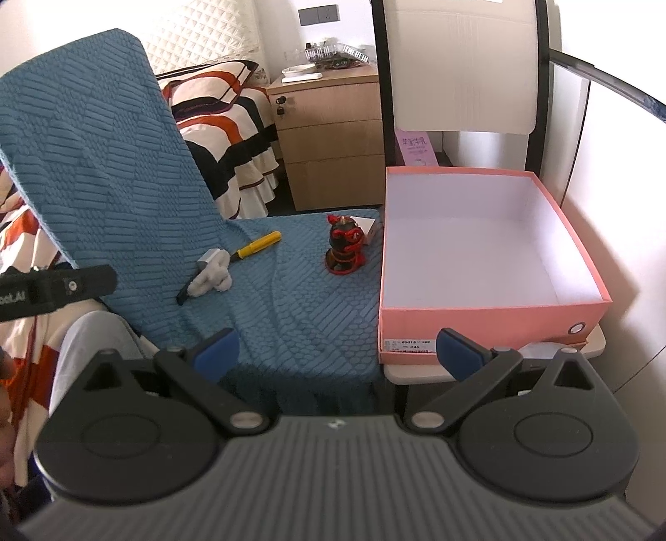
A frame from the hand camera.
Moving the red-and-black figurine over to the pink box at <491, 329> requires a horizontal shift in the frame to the right.
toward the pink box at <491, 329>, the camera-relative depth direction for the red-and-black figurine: closer
